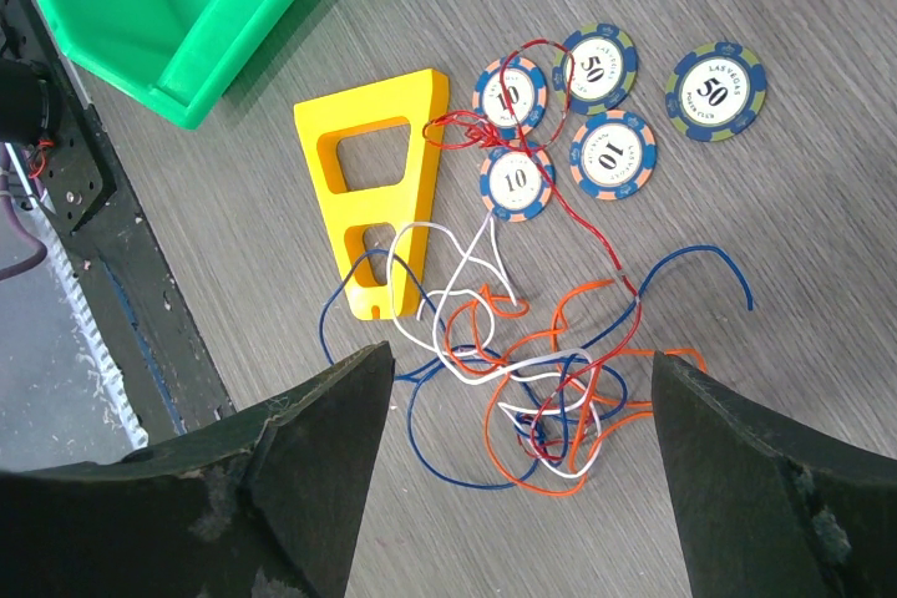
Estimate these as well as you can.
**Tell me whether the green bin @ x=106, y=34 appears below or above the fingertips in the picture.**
above

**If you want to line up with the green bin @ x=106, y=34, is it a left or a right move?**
left

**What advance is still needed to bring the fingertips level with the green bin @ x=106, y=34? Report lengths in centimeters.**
23.0

